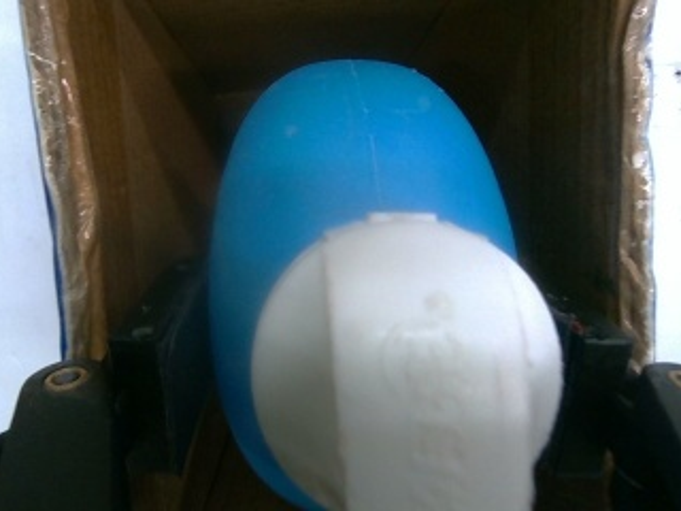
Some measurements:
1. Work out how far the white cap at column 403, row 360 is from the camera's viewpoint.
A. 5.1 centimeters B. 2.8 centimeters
A
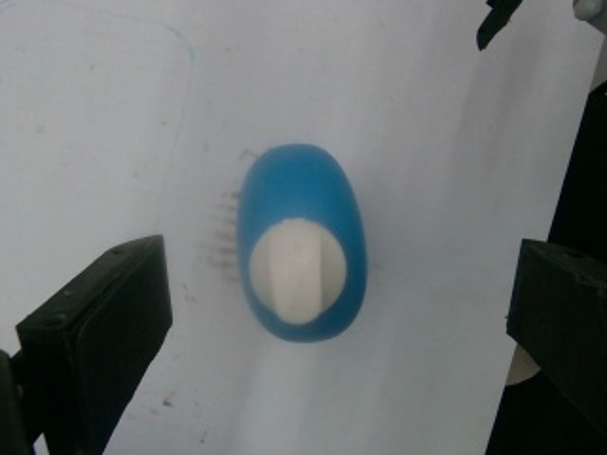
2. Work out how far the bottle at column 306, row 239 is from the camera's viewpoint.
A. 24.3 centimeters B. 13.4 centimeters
B
